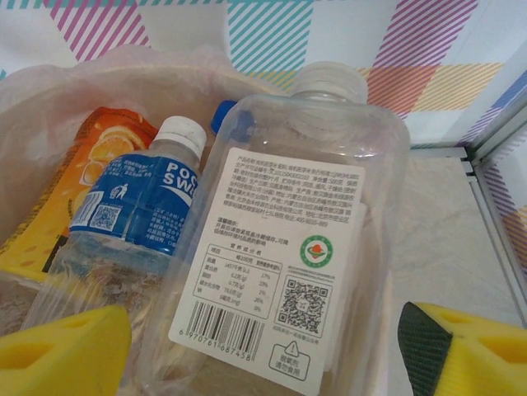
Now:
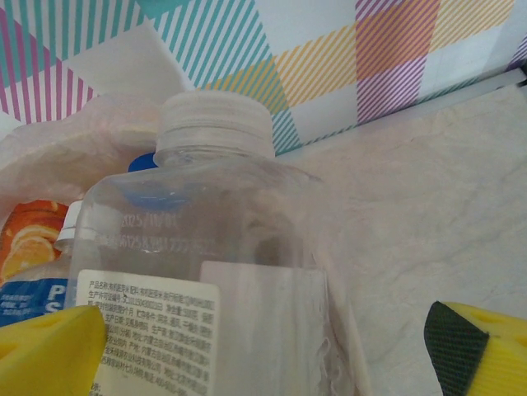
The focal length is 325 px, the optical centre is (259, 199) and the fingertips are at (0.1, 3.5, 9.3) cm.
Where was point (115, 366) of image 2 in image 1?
[255, 211]
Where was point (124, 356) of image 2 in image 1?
[265, 206]
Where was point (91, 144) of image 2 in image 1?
[195, 78]
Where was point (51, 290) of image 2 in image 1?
[169, 165]
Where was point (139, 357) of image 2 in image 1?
[281, 206]
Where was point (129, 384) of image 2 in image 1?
[268, 222]
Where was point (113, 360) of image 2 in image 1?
[253, 207]
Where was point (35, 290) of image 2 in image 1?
[155, 163]
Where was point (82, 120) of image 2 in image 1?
[194, 57]
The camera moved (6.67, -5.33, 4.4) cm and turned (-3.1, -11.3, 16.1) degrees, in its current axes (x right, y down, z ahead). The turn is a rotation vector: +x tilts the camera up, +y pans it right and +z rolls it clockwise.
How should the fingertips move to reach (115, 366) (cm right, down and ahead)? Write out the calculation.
Same point in image 1: (255, 211)
Lens distortion: small
Corrected for the turn = (255, 211) rotated by (3.1, 11.3, -16.1) degrees = (320, 185)
Parallax in x = 320 - 115 = 205 px
Pixels from centre = 320 - 259 = 61 px
Depth = (focal length × move right - pixels from centre × move ahead) / parallax = (325 × 6.67 - 61 × 4.4) / 205 = (2167.75 - 268.4) / 205 = 1899.35 / 205 = 9.3 cm
Right of the camera = (x - centre x) × depth / focal length = (115 - 259) × 9.3 / 325 = -4.1 cm
Down from the camera = (y - centre y) × depth / focal length = (366 - 199) × 9.3 / 325 = 4.8 cm
Offset = (right, down, depth) - fingertips = (-4.1, 4.8, 9.3) - (0.1, 3.5, 9.3) = (-4.2, 1.3, 0.0) cm
Between the fingers? maybe
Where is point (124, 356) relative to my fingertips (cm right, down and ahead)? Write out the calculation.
Same point in image 1: (265, 206)
Lens distortion: small
Corrected for the turn = (265, 206) rotated by (3.1, 11.3, -16.1) degrees = (329, 177)
Parallax in x = 329 - 124 = 205 px
Pixels from centre = 329 - 259 = 70 px
Depth = (focal length × move right - pixels from centre × move ahead) / parallax = (325 × 6.67 - 70 × 4.4) / 205 = (2167.75 - 308) / 205 = 1859.75 / 205 = 9.1 cm
Right of the camera = (x - centre x) × depth / focal length = (124 - 259) × 9.1 / 325 = -3.8 cm
Down from the camera = (y - centre y) × depth / focal length = (356 - 199) × 9.1 / 325 = 4.4 cm
Offset = (right, down, depth) - fingertips = (-3.8, 4.4, 9.1) - (0.1, 3.5, 9.3) = (-3.9, 0.9, -0.2) cm
Between the fingers? maybe
